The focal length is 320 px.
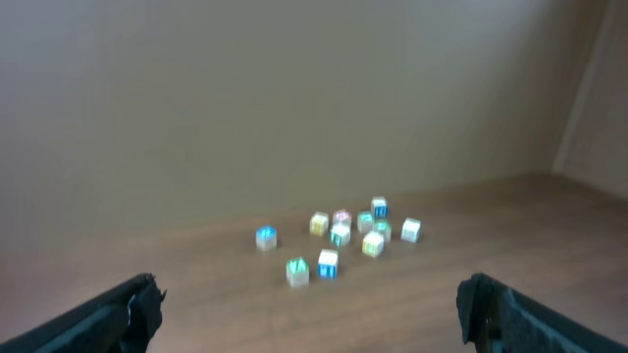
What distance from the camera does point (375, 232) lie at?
0.640 m

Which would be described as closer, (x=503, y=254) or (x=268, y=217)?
(x=503, y=254)

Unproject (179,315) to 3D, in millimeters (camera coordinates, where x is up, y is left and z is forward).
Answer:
(-205, 202, 470)

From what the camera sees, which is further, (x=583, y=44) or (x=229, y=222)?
(x=583, y=44)

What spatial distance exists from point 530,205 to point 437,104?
0.342 m

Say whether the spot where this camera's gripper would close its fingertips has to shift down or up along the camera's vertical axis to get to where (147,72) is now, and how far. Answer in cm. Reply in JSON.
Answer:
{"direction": "up", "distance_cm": 21.7}

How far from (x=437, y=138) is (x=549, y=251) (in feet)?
1.120

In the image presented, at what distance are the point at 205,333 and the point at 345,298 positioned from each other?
212 millimetres

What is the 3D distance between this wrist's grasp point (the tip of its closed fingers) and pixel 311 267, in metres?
0.492

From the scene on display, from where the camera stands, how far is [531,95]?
84.6cm

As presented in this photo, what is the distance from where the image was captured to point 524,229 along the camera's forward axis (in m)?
0.680

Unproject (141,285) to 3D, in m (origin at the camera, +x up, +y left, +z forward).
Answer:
(-0.030, 0.048, 0.087)

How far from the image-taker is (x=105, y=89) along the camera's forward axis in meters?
0.540

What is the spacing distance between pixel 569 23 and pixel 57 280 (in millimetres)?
1235

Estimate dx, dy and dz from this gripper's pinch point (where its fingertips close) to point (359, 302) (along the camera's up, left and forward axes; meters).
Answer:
(-0.161, -0.070, 0.400)

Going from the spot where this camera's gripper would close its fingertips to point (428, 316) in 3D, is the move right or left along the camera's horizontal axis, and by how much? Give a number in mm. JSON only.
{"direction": "right", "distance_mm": 170}

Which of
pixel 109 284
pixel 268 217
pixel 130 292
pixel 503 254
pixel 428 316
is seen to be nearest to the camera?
pixel 130 292

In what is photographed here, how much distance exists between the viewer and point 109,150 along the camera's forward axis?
58.3cm

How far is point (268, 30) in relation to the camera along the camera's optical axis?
57.9 centimetres

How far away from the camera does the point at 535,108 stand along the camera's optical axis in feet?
2.850

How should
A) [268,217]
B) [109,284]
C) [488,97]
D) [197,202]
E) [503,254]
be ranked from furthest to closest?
1. [488,97]
2. [268,217]
3. [197,202]
4. [503,254]
5. [109,284]

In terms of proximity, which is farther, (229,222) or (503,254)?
(229,222)

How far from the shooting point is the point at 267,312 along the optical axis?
0.478 m

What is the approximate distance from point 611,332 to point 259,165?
2.098ft

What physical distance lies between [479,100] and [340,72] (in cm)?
38.8

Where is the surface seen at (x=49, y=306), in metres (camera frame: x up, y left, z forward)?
(-0.199, 0.409, 0.486)

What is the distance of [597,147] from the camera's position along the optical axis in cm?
87.9
